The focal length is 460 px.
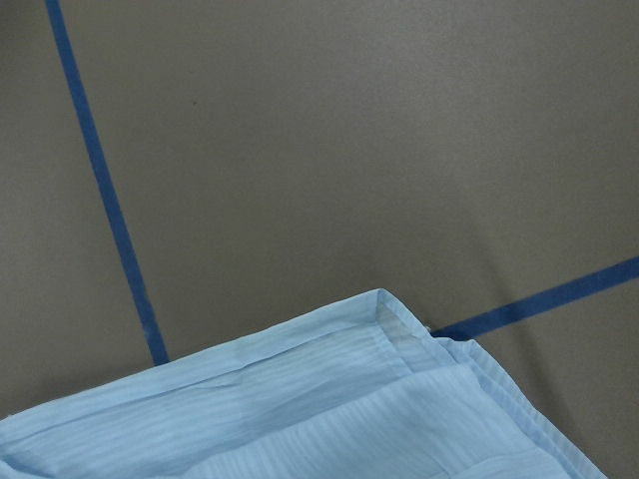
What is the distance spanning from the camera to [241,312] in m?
0.26

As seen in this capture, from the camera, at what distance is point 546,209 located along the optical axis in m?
0.24

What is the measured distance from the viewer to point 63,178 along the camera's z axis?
0.30 metres

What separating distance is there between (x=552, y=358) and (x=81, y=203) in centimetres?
28.7

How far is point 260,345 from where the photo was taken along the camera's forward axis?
253mm

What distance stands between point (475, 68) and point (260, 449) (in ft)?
0.77

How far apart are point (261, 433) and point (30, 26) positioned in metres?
0.31

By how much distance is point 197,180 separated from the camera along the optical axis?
27.9 cm

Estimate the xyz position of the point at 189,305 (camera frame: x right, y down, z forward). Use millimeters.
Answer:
(-77, 40, 270)

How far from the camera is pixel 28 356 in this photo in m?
0.28

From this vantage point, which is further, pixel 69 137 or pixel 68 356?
pixel 69 137

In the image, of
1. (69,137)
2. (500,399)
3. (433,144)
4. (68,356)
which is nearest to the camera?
(500,399)

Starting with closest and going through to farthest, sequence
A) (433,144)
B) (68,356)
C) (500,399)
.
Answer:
1. (500,399)
2. (433,144)
3. (68,356)

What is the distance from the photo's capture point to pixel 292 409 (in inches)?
9.60

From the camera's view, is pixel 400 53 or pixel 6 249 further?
pixel 6 249

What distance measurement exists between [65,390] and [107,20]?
0.24 meters

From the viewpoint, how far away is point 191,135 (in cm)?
28.4

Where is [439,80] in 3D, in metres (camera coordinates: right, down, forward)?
(0.067, -0.088, 0.259)

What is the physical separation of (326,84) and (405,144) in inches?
2.36

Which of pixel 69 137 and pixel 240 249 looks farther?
pixel 69 137

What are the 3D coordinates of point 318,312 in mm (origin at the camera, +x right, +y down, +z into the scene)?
(-2, 41, 251)

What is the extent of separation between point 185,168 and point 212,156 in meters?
0.02

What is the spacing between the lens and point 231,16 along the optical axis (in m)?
0.29
